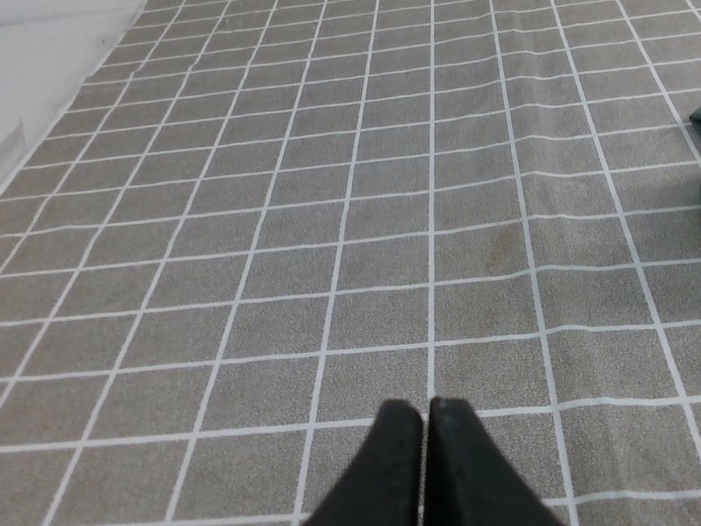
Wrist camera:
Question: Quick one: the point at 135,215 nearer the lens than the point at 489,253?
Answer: No.

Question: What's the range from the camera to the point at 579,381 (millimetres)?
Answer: 279 millimeters.

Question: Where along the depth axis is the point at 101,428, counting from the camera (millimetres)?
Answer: 312 millimeters.

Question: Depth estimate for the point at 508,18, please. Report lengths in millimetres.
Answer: 559 millimeters.

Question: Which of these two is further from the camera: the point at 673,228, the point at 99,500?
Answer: The point at 673,228.

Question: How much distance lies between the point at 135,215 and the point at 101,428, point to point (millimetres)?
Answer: 157 millimeters.

